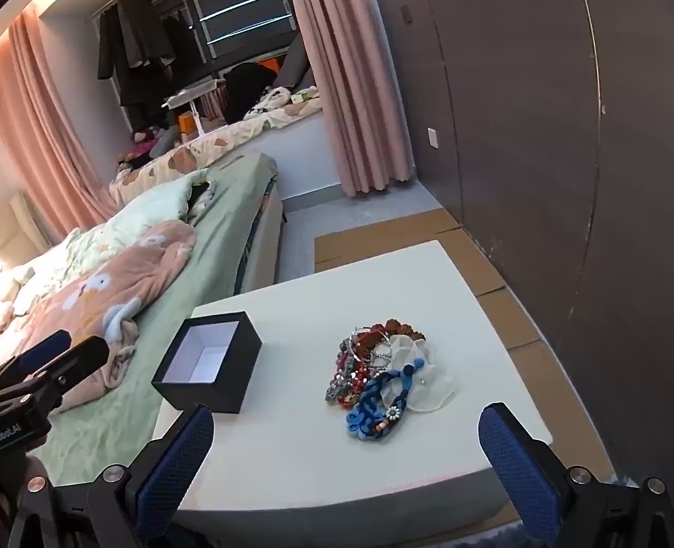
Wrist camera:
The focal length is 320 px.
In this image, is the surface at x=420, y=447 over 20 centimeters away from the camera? Yep.
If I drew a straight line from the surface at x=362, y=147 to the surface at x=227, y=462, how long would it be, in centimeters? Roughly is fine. About 168 centimeters apart.
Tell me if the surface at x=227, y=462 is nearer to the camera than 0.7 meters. Yep.
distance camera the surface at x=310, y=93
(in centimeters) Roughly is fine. It's roughly 163 centimeters from the lens.
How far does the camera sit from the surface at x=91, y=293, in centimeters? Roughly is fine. Roughly 58 centimeters.
